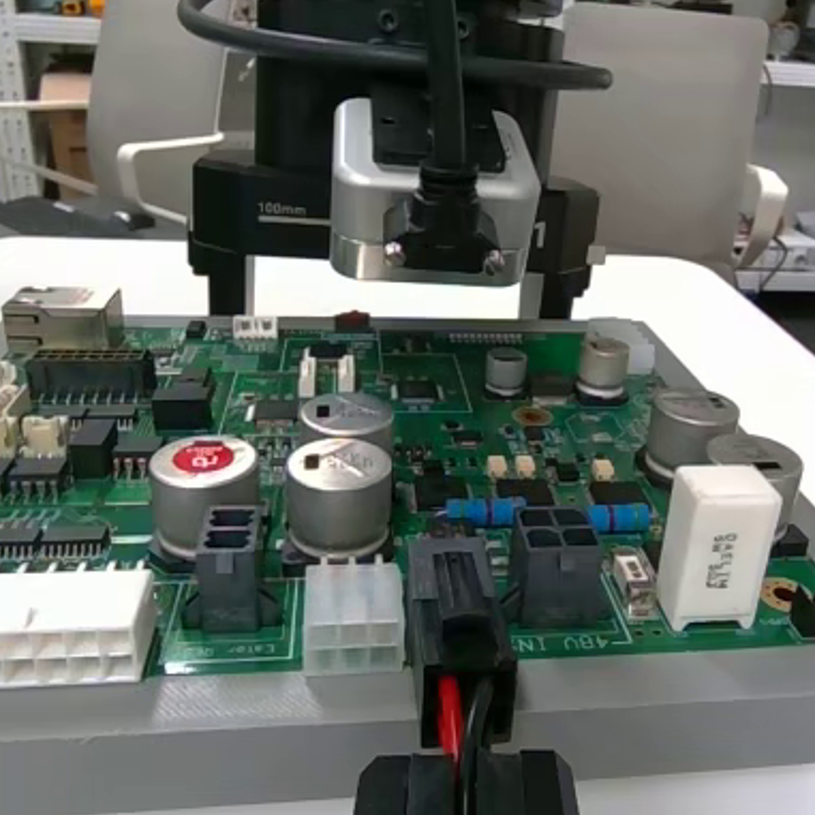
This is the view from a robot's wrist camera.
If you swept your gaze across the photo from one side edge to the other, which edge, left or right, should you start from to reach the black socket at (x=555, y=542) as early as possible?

right

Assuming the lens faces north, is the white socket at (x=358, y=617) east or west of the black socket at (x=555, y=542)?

west

